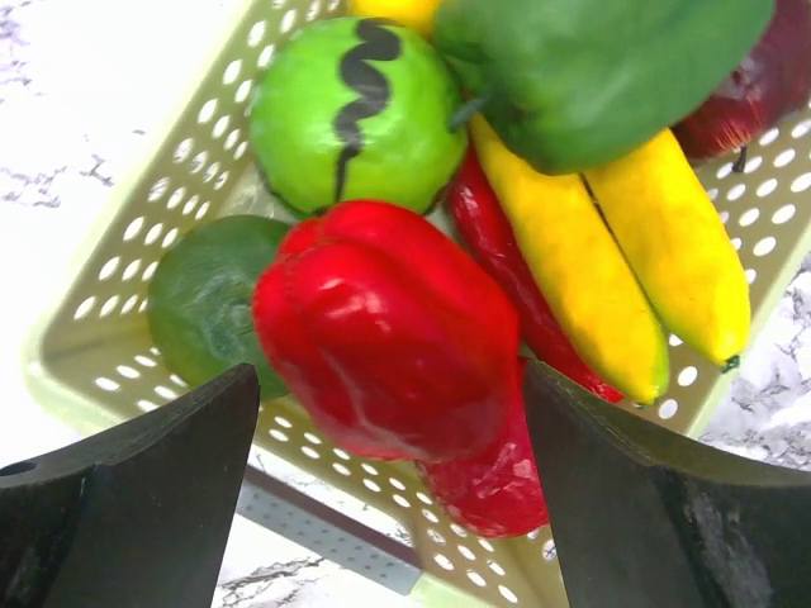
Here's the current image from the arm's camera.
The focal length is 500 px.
Is the basket at (191, 166) further left than the gripper is? (yes/no)
Yes
fingers to the green pepper at (596, 65) how far
In m, please. Leave out the unit.
0.10
Is the gripper to the left of the banana at (608, 253) in the image? (yes/no)
Yes
Ignoring left-right and up-down, how far ahead of the fingers along the gripper's pointing direction is the banana at (608, 253)? In m, please. Leave out the unit.
0.05
